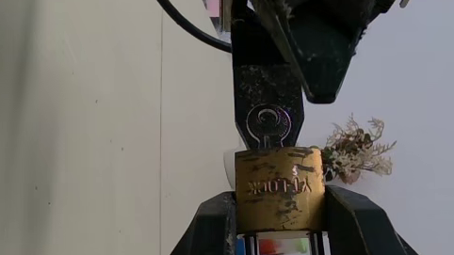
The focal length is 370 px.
Input: Could a parallel gripper set to 0.044 metres close around the small golden-brass rectangular padlock?
(A) Yes
(B) No
Output: A
